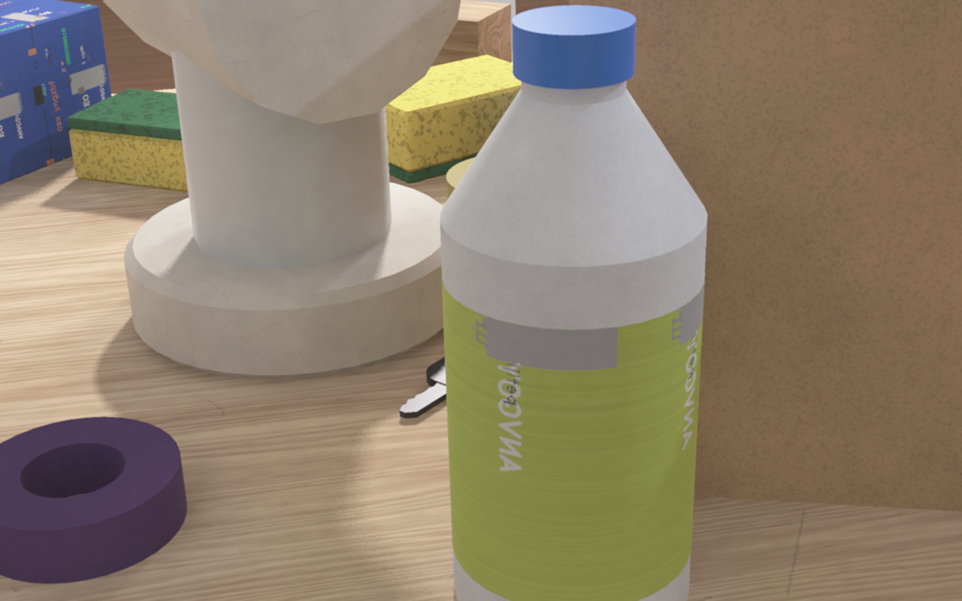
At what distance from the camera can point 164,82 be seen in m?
3.440

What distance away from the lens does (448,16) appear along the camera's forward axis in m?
0.501

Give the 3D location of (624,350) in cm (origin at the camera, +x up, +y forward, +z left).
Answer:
(-1.2, 33.4, -3.5)

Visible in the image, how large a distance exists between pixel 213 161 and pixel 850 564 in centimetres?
27.1

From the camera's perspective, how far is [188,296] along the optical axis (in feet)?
1.676

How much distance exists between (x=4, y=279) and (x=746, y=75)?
371 mm

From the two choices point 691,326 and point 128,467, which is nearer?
point 691,326

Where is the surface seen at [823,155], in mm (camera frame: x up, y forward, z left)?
(41, 387, -97)

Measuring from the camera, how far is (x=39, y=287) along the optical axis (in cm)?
60.2

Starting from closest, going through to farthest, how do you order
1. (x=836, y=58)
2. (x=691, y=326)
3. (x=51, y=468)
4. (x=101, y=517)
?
1. (x=691, y=326)
2. (x=836, y=58)
3. (x=101, y=517)
4. (x=51, y=468)

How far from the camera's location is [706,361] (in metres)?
0.420

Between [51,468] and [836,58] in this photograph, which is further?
[51,468]

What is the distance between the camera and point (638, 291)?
32.9 cm

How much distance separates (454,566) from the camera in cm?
39.5

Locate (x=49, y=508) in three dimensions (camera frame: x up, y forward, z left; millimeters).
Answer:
(-62, 408, 128)

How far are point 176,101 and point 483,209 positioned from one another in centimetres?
44.0

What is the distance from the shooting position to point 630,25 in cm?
32.6

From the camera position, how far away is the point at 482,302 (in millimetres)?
337

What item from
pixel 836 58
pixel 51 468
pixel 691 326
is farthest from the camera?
pixel 51 468

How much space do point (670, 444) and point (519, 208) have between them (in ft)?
0.249

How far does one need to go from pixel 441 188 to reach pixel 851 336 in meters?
0.327

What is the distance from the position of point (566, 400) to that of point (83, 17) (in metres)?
0.507
